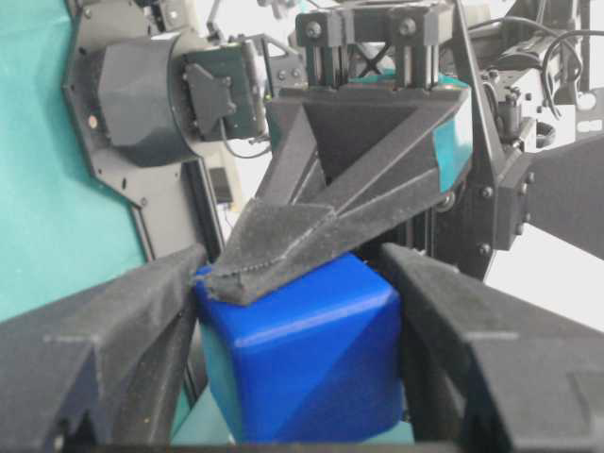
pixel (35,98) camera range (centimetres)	50.0
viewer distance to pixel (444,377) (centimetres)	12.3
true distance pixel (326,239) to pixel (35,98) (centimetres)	43.0
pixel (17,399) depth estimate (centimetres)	7.9
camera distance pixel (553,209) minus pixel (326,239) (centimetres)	9.1
